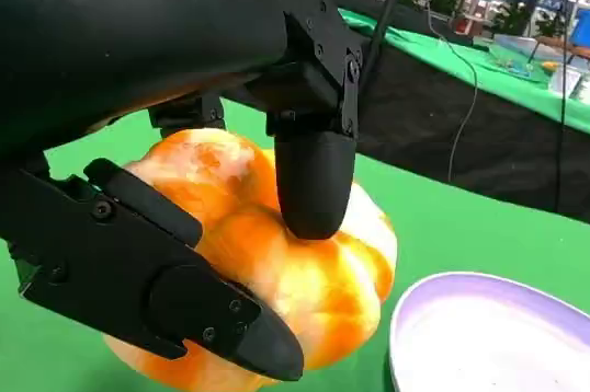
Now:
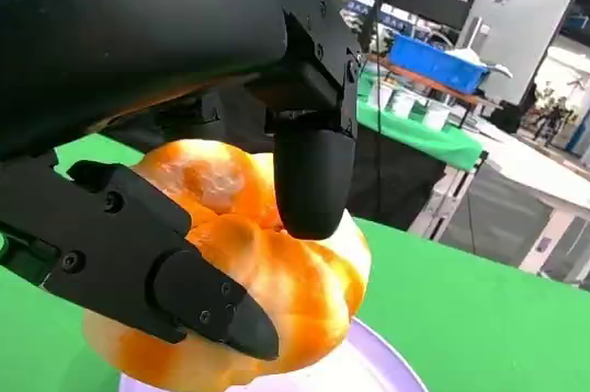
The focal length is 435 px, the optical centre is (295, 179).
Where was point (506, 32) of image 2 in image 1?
out of view
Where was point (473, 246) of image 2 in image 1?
out of view
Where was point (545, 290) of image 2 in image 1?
out of view
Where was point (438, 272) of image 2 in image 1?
out of view
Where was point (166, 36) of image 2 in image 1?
on the gripper
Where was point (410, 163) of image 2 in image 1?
out of view
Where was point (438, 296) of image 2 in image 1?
out of view
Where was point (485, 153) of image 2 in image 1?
out of view
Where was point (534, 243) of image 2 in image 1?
out of view
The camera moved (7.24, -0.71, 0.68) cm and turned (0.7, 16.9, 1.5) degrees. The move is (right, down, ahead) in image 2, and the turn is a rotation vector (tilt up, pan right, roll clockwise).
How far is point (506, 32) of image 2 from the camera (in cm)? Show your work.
Same point in image 1: out of view, so can't triangulate
Estimated depth ≈ 135.5 cm
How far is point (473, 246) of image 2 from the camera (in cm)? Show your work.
Same point in image 1: out of view, so can't triangulate
Estimated depth ≈ 237.5 cm
